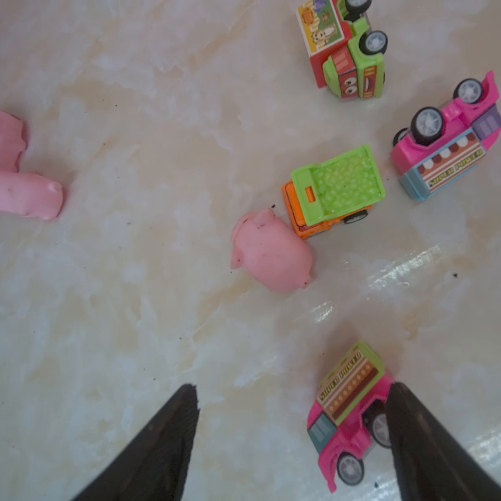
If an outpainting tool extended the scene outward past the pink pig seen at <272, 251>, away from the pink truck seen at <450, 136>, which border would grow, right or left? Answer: left
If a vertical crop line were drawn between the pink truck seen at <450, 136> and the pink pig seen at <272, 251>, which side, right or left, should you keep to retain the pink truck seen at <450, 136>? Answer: right
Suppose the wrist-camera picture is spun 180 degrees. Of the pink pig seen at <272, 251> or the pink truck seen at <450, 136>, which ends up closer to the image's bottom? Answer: the pink truck
